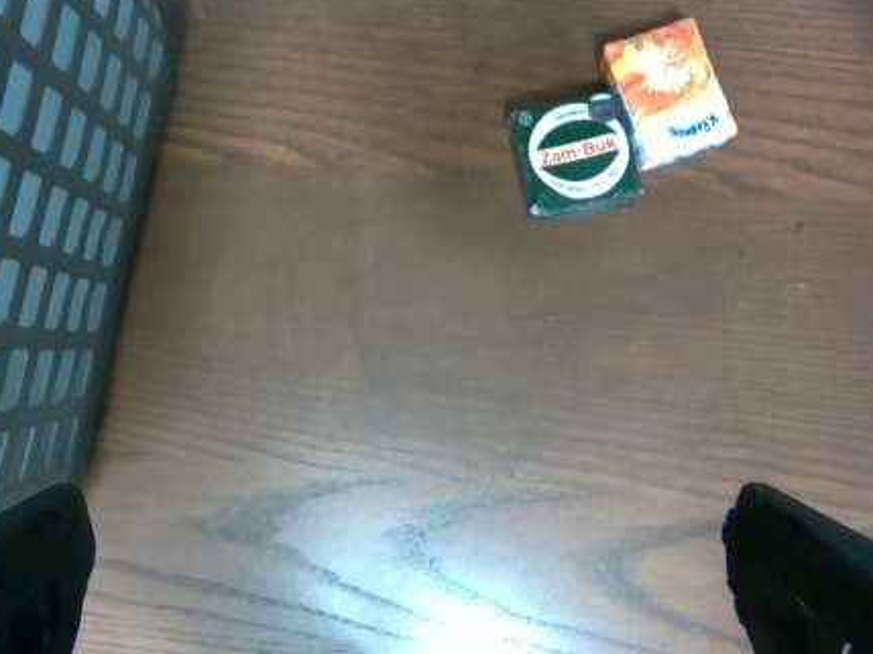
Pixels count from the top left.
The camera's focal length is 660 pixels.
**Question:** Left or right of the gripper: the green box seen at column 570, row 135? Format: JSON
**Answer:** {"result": "right"}

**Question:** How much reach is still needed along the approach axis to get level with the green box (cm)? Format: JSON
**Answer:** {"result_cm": 30.2}

